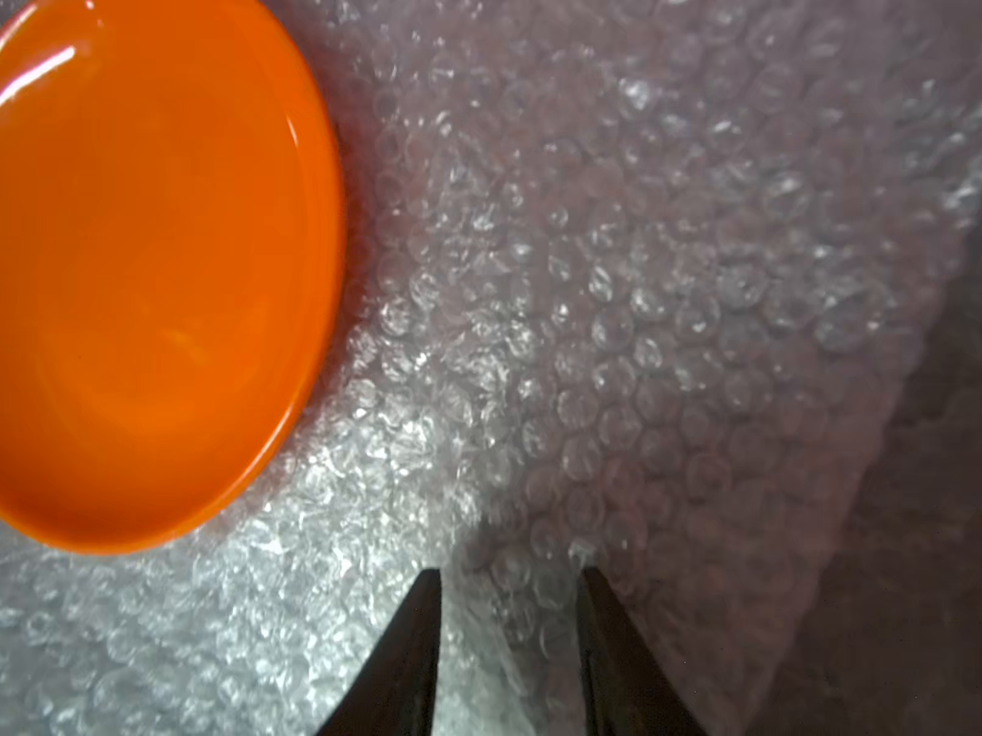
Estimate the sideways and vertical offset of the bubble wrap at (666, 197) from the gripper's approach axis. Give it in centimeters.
Right by 3.8 cm, then up by 7.6 cm.
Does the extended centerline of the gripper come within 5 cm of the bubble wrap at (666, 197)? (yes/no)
No.
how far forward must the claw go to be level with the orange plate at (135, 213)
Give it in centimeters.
About 6.8 cm.
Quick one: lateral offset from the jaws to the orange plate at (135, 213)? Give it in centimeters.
Left by 11.4 cm.
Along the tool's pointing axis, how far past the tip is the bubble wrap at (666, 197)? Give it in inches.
About 1.6 in.
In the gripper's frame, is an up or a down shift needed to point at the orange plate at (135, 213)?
Up.
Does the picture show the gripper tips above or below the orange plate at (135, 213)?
Below.
